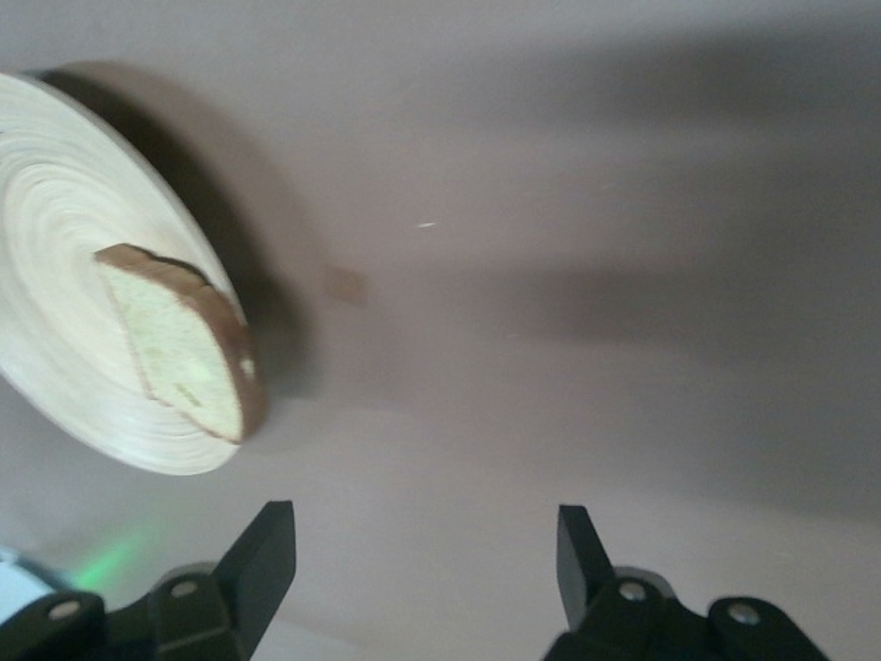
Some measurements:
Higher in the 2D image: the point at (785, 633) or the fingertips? the fingertips
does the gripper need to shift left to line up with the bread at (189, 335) yes
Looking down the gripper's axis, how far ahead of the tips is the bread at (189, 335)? 17.0 centimeters
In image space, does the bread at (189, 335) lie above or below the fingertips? above
